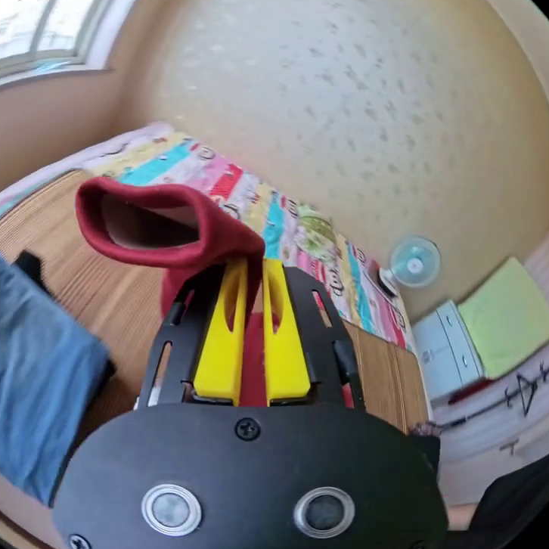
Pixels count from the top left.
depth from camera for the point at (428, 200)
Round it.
The range from the camera to the point at (428, 200) is 127 cm.
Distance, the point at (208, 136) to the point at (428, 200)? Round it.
Going straight from the point at (208, 136) to the point at (428, 200) covers 158 cm.
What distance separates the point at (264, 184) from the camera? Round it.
In camera coordinates, the point at (264, 184) has a depth of 127 cm.
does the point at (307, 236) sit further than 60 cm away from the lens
yes
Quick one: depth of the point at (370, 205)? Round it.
The depth at the point at (370, 205) is 136 cm.
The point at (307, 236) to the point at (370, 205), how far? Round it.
The 3D distance between the point at (307, 236) and the point at (370, 205) comes to 59 cm.
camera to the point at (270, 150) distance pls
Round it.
From the lens, the point at (270, 150) is about 116 cm away.
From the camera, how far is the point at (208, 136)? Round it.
Relative to the camera, the point at (208, 136) sits at a depth of 111 cm.
